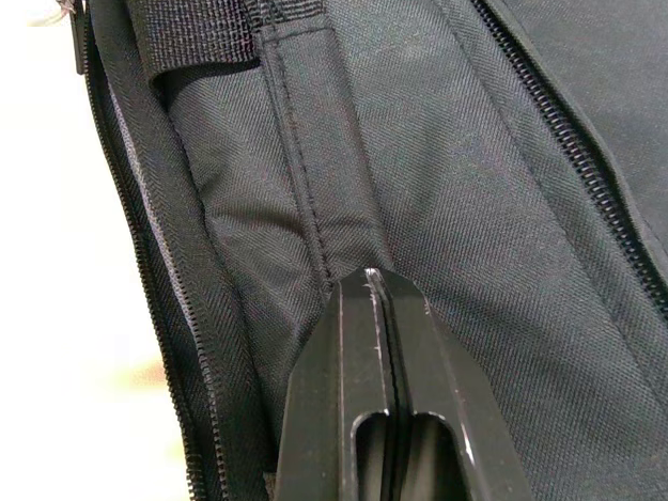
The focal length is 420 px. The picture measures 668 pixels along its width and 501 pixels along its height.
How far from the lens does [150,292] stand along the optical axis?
0.111 m

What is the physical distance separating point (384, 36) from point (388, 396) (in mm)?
96

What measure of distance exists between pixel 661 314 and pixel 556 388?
27mm

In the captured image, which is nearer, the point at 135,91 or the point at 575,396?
the point at 575,396

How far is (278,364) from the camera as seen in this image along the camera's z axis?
98mm

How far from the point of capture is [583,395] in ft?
0.284

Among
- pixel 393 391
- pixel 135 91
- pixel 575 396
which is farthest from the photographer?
pixel 135 91

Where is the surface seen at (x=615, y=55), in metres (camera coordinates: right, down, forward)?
(0.083, -0.058, 0.121)

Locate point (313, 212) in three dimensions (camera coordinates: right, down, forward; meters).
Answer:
(-0.005, -0.010, 0.104)

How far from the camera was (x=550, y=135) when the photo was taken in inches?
4.04

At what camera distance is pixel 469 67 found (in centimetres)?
11.0

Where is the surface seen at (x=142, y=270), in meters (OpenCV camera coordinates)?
(-0.052, 0.006, 0.113)

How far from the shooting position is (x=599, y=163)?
0.100 meters

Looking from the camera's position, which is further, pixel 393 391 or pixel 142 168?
pixel 142 168

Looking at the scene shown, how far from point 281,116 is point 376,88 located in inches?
1.04

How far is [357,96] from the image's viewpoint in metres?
0.111

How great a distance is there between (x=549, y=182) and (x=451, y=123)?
2.8 cm

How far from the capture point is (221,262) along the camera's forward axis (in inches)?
4.25

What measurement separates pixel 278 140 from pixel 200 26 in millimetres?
43

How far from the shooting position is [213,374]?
9.2 cm

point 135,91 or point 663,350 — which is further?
point 135,91

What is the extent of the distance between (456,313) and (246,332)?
1.98 inches

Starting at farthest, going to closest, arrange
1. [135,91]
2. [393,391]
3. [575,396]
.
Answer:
1. [135,91]
2. [575,396]
3. [393,391]
